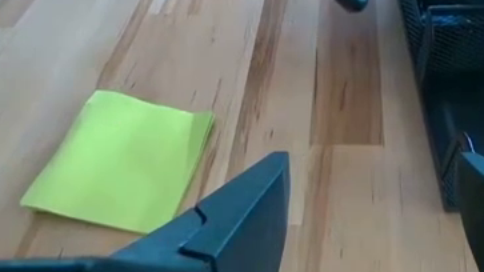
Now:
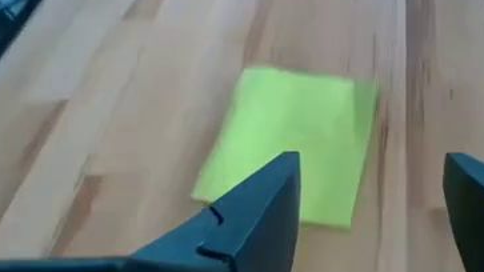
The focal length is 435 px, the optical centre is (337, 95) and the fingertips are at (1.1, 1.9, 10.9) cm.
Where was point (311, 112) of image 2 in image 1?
[151, 135]
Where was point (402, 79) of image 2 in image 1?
[235, 116]
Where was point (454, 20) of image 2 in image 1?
[287, 73]
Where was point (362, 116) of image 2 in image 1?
[195, 142]
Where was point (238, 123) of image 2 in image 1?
[79, 139]
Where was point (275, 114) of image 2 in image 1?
[117, 134]
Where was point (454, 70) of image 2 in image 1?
[278, 112]
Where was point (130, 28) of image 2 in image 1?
out of view
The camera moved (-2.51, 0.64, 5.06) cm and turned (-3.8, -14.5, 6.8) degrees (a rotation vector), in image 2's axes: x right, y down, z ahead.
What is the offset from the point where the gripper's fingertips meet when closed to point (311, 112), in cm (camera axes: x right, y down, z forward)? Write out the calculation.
Same point in image 1: (151, 135)
Lens distortion: small
Without the rotation = (151, 135) rotated by (3.8, 14.5, -6.8) degrees = (275, 118)
Shift in x = 275 - 311 = -36 px
Pixels from centre = 275 - 337 = -62 px
Depth = (focal length * move right - pixels from centre * move ahead) / shift = (435 * (-2.51) - (-62) * 5.06) / (-36) = (-1091.85 - (-313.72)) / (-36) = -778.13 / (-36) = 21.6 cm
Right of the camera = (x - centre x) * depth / focal length = (311 - 337) * 21.6 / 435 = -1.3 cm
Down from the camera = (y - centre y) * depth / focal length = (112 - 95) * 21.6 / 435 = 0.8 cm
Offset = (right, down, depth) - fingertips = (-1.3, 0.8, 21.6) - (1.1, 1.9, 10.9) = (-2.4, -1.1, 10.7) cm
Would the fingertips close on that exact spot? no
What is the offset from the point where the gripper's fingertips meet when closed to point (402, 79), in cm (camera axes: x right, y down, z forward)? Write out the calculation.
Same point in image 1: (235, 116)
Lens distortion: small
Without the rotation = (235, 116) rotated by (3.8, 14.5, -6.8) degrees = (348, 92)
Shift in x = 348 - 402 = -54 px
Pixels from centre = 348 - 337 = 11 px
Depth = (focal length * move right - pixels from centre * move ahead) / shift = (435 * (-2.51) - 11 * 5.06) / (-54) = (-1091.85 - 55.66) / (-54) = -1147.51 / (-54) = 21.3 cm
Right of the camera = (x - centre x) * depth / focal length = (402 - 337) * 21.3 / 435 = 3.2 cm
Down from the camera = (y - centre y) * depth / focal length = (79 - 95) * 21.3 / 435 = -0.8 cm
Offset = (right, down, depth) - fingertips = (3.2, -0.8, 21.3) - (1.1, 1.9, 10.9) = (2.1, -2.7, 10.4) cm
Would the fingertips close on that exact spot? no
